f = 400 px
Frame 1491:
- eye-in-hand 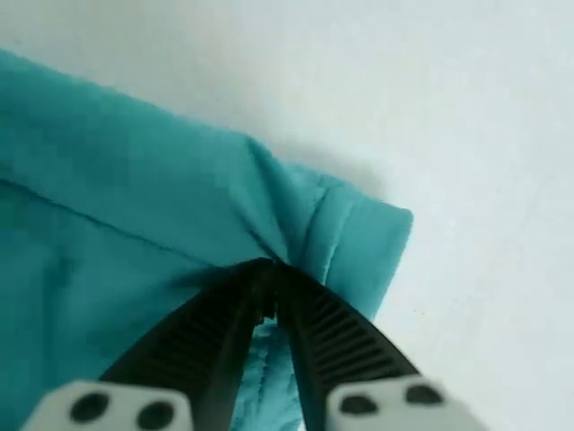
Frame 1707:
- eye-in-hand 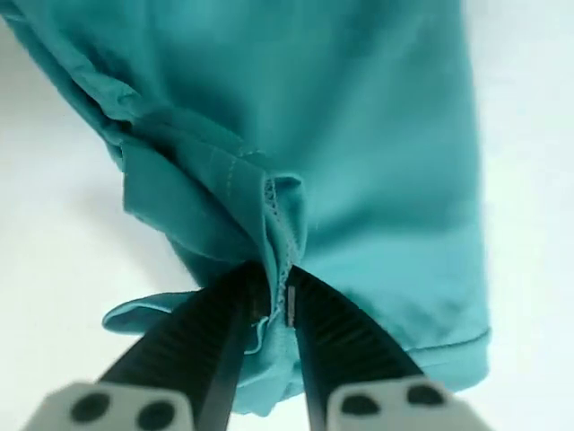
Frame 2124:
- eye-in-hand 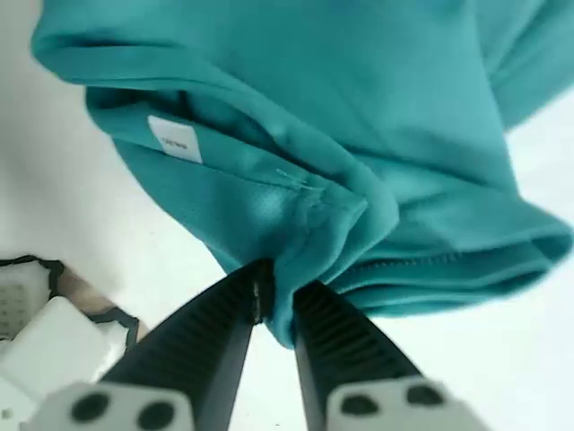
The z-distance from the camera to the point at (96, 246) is 214 millimetres.
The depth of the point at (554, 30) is 140 millimetres.
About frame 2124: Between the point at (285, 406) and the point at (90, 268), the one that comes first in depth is the point at (90, 268).
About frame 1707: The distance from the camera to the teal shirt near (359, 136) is 146 millimetres.
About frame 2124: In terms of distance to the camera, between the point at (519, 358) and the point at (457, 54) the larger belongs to the point at (519, 358).
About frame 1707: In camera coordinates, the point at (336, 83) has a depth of 140 millimetres.
